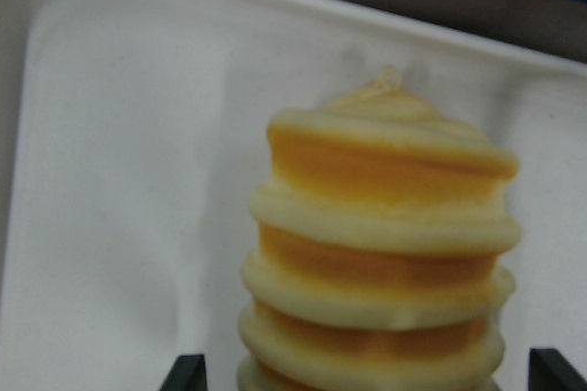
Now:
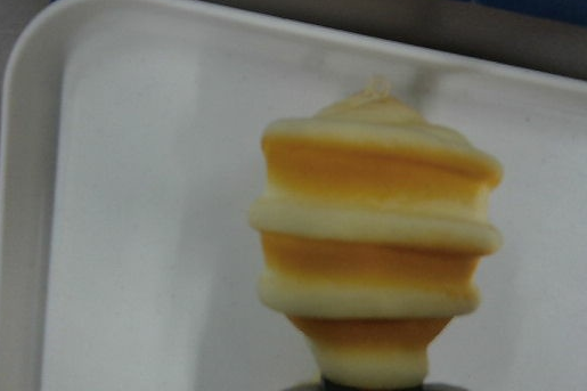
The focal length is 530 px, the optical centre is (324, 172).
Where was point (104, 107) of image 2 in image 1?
[72, 78]
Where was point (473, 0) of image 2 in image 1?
out of view
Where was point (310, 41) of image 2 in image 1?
[310, 12]
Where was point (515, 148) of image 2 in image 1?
[536, 147]
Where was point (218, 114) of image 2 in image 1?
[201, 92]
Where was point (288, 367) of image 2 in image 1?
hidden
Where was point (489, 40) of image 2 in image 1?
[513, 22]
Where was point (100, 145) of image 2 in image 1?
[67, 120]
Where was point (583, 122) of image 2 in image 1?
out of view
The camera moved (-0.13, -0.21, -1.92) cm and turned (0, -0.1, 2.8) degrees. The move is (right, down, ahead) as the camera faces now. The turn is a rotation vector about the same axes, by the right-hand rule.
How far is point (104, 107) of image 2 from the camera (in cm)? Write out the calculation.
Match in image 1: (72, 78)
Lens distortion: small
With the camera's turn undone = (72, 78) rotated by (0, 0.1, -2.8) degrees = (69, 90)
Disparity in x = 69 - 104 = -35 px
Pixels from centre = 69 - 324 = -255 px
Depth = (focal length × move right - pixels from centre × move ahead) / disparity = (530 × (-0.13) - (-255) × (-1.92)) / (-35) = (-68.9 - 489.6) / (-35) = -558.5 / (-35) = 16.0 cm
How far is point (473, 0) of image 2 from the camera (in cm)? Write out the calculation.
Match in image 1: out of view, so can't triangulate
Estimated depth ≈ 15.4 cm
